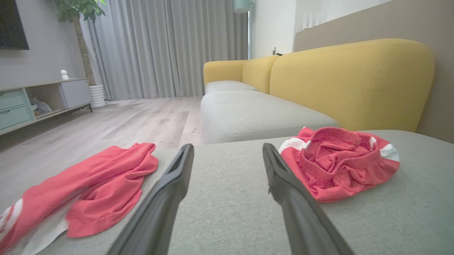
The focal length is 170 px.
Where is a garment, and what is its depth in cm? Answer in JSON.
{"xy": [341, 160], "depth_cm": 26.5}
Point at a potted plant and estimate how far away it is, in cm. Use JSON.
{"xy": [73, 9], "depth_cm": 233.0}
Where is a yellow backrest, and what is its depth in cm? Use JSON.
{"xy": [361, 81], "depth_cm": 69.3}
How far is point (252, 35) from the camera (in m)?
3.171
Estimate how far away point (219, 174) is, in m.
0.328
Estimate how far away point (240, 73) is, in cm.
278.8
